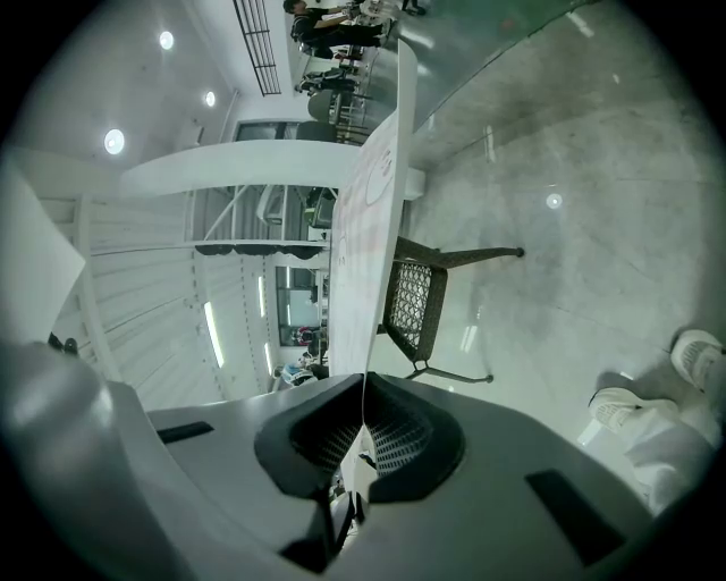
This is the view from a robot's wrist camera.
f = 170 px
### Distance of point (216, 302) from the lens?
3.20 meters

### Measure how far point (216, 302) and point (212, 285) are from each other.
0.42 meters

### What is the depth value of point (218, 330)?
3.24 meters

